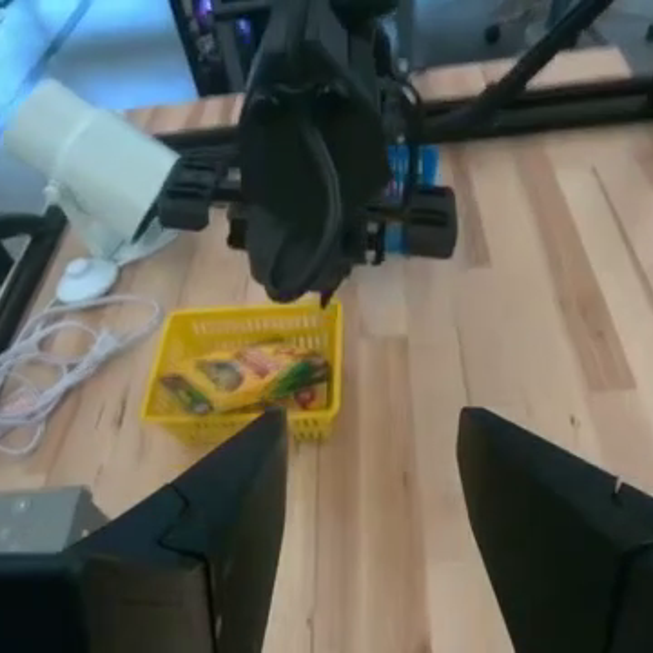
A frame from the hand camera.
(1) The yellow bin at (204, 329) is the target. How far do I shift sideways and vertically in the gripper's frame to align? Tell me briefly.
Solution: The gripper should go 4.7 inches left and 4.7 inches down.
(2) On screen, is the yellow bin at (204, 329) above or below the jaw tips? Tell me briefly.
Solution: The yellow bin at (204, 329) appears above the jaw tips in the 2D image.
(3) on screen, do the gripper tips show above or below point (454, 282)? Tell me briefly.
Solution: In the image, the gripper tips are below point (454, 282).
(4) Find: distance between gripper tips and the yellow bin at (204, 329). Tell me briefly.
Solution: Distance is 16.8 inches.
